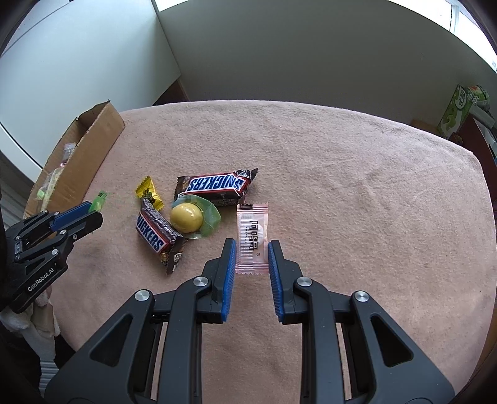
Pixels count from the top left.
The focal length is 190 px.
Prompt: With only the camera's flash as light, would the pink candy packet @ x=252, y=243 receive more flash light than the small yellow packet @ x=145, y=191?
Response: Yes.

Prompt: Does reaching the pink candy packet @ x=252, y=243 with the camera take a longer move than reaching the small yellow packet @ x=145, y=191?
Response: No.

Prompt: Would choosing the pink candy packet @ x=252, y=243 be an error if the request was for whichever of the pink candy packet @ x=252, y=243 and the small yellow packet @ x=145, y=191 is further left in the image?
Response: Yes.

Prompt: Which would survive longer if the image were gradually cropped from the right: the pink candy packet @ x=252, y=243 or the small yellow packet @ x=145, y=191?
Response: The small yellow packet.

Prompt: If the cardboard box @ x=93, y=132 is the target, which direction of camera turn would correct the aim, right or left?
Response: Left.

